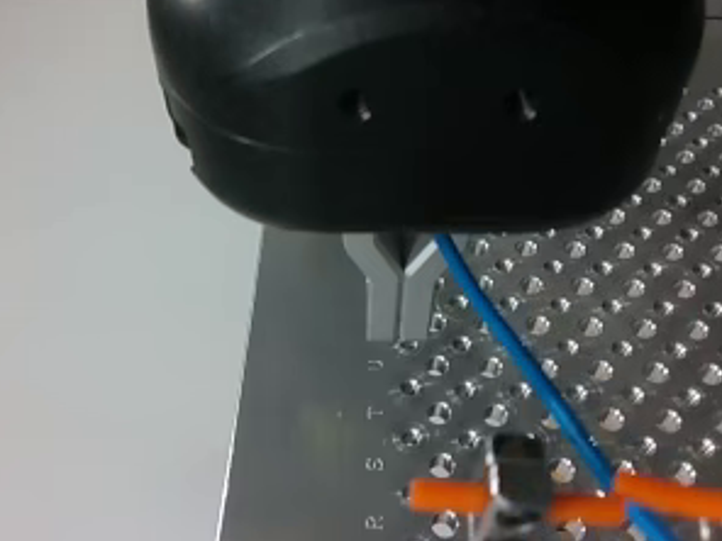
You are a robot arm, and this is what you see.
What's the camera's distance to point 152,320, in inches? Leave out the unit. 11.6
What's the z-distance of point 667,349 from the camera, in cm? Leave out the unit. 28.6
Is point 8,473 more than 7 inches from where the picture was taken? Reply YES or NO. YES
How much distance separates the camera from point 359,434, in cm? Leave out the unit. 26.0
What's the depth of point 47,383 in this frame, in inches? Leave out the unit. 10.8
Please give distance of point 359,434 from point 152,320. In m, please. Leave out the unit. 0.099
